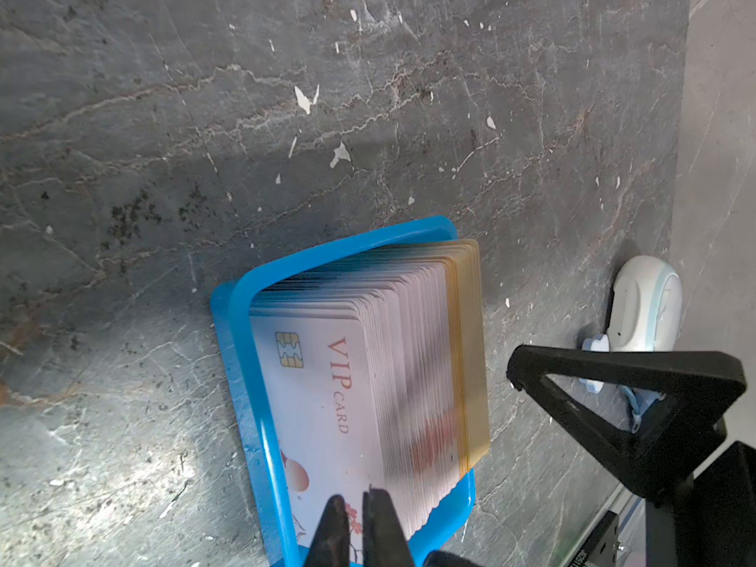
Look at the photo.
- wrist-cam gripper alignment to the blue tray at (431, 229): right 2.6 centimeters / up 3.9 centimeters
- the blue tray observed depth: 14.8 centimeters
